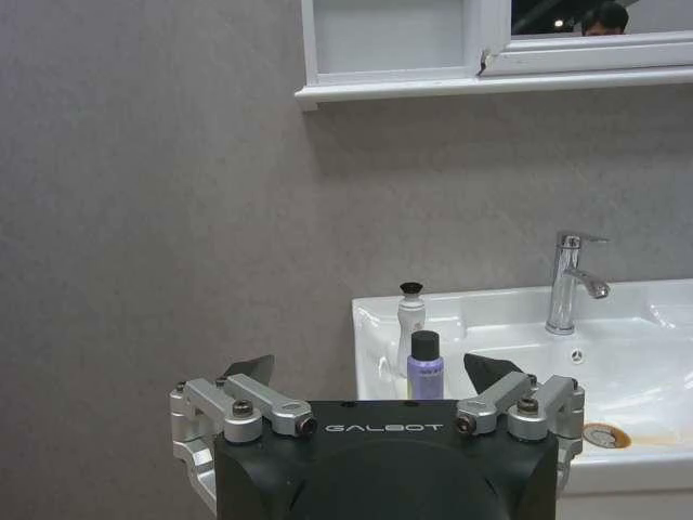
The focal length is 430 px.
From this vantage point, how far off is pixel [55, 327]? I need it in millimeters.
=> 859
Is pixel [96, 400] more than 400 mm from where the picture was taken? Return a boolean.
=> true
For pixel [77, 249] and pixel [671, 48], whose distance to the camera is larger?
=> pixel [77, 249]
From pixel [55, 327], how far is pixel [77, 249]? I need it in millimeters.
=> 173
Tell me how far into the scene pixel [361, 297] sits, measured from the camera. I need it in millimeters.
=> 861
